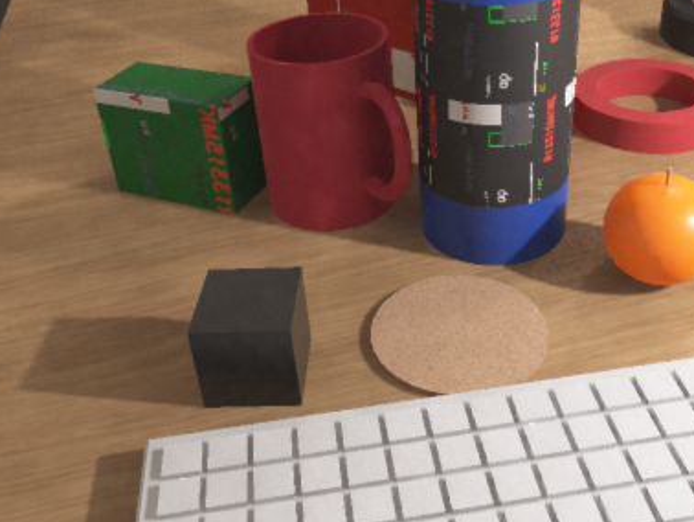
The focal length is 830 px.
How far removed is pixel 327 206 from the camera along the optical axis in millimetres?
505

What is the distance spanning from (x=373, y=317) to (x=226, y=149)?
14.7cm

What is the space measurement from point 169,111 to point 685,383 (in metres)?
0.33

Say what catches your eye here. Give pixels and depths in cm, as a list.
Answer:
- mug (329,120): 47.0 cm
- coaster (458,335): 42.5 cm

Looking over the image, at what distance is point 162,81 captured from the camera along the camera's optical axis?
1.737 ft

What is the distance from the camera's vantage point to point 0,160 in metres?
0.63

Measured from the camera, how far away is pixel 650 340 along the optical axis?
415 millimetres

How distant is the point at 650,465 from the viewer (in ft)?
1.10

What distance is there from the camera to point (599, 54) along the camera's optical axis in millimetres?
700

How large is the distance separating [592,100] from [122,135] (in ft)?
1.07

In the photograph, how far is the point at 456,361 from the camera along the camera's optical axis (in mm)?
410

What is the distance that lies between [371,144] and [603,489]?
9.49 inches

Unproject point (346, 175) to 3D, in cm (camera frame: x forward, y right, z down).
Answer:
(49.4, -0.1, -5.2)

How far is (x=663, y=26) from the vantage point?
701mm

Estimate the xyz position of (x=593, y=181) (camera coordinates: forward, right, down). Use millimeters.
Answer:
(538, 163, -53)
